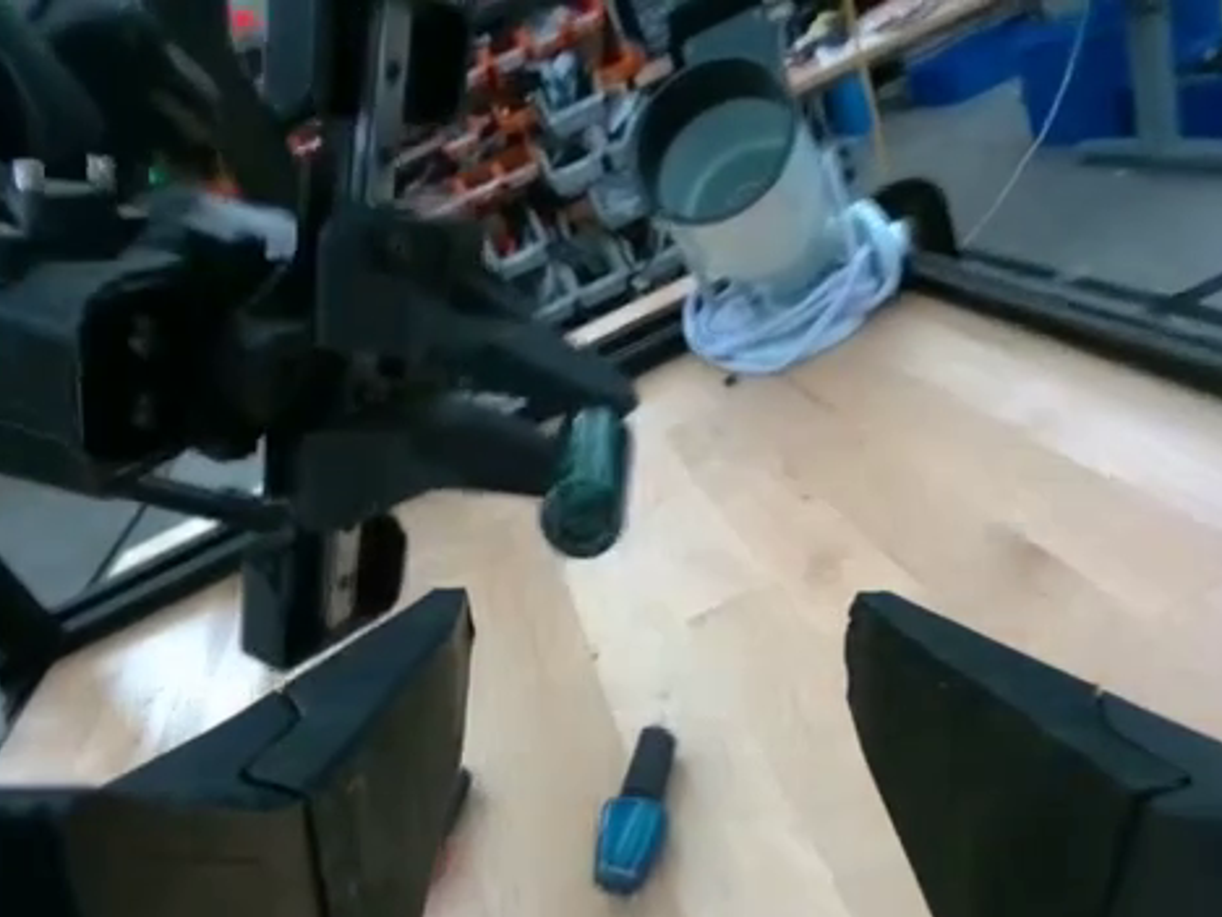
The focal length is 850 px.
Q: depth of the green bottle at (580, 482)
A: That's 0.166 meters.
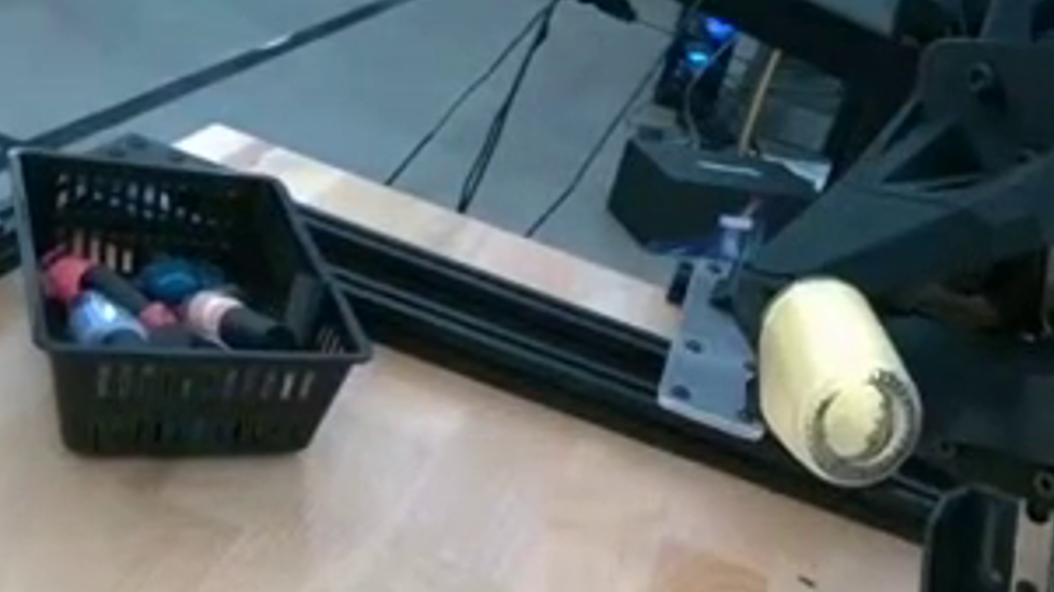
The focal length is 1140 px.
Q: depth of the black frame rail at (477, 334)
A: That's 0.521 meters.
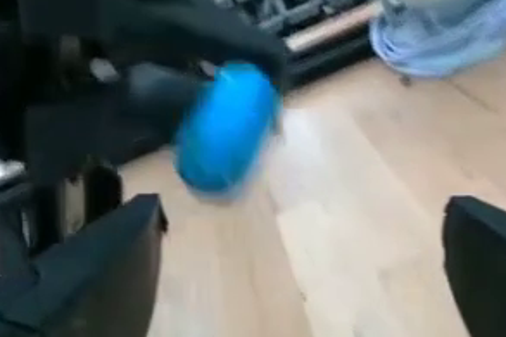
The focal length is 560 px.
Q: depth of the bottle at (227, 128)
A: That's 0.126 meters.
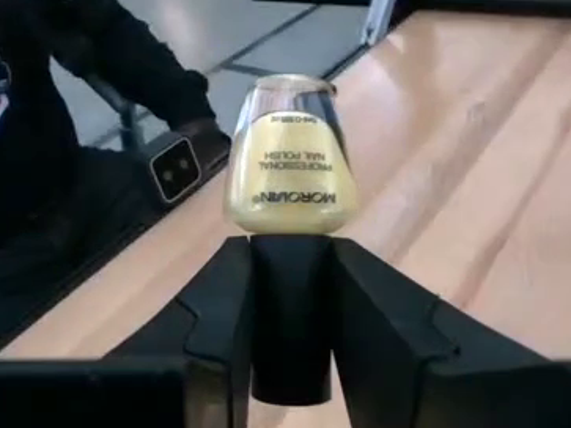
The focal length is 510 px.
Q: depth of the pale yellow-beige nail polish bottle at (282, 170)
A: That's 0.098 meters.
